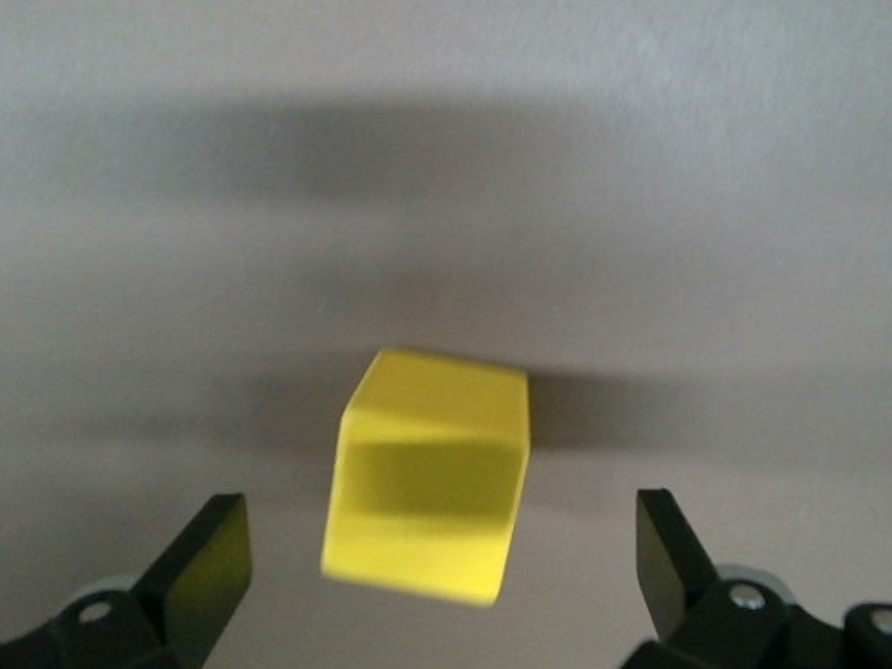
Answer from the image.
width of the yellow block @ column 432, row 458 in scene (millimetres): 51
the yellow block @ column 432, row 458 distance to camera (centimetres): 17.7
